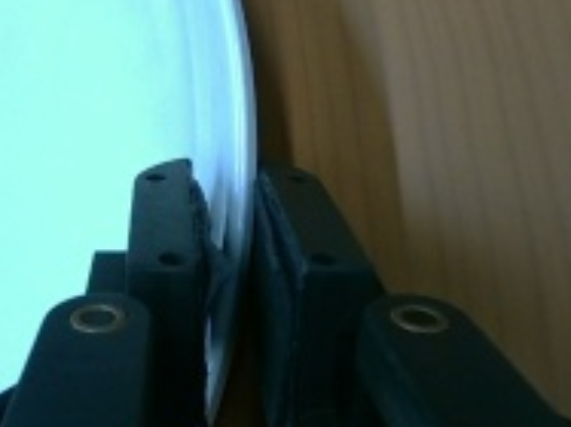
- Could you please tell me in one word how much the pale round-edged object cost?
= Unknown
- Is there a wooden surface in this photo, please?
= Yes, there is a wooden surface.
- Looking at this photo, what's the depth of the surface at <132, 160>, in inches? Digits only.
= 5.4
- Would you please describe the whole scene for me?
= A dark two-fingered gripper reaches in from the bottom of the photo, with its fingers on either side of the rim of a pale, curved object that looks like a plate. The pale object fills the left side and has a slight blue-green tint. Brown wood with visible grain fills the right side.
